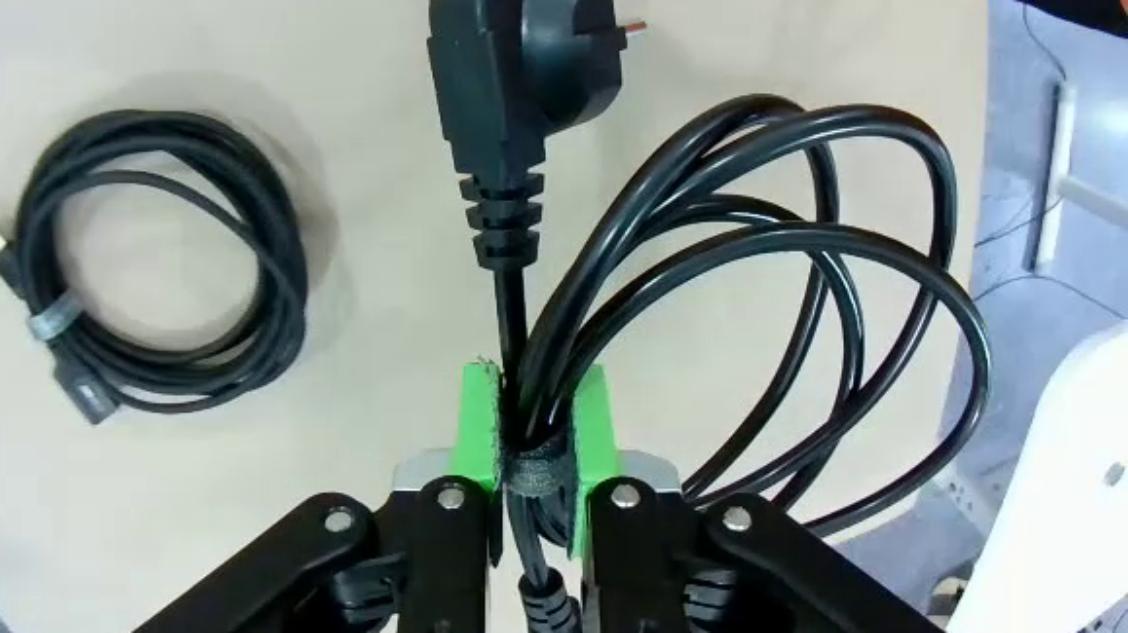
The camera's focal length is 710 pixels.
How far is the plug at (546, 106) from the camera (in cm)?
13.4
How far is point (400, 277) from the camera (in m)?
0.274
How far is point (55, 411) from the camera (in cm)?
27.2
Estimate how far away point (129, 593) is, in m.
0.319
